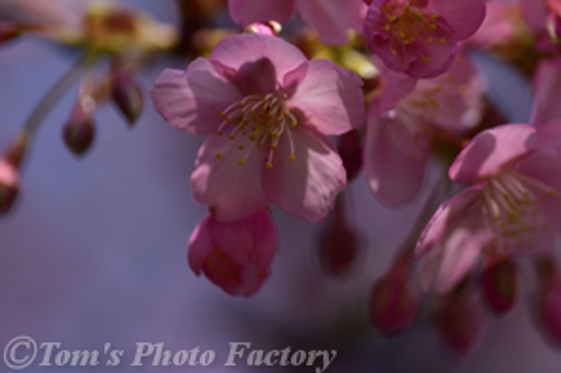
In the real world, how wide is the flower bud seen at (234, 252)? Give it in cm.

1.2 cm

What is the longest dimension of the pink petal seen at (451, 242)? Give it in cm.

1.7 cm

I'm curious how wide the open blossom facing camera seen at (263, 126) is. Give it in cm.

2.8 cm

From this vantage point, how far off is the open blossom facing camera seen at (263, 126)? Give it in cm.

16.8 cm

Measure the flower bud seen at (234, 252) to the pink petal seen at (451, 242), straight line. Give it in cm.

3.4 cm

How far into the scene is the pink petal seen at (451, 242), counting from the camera? Give it in cm.

18.0 cm

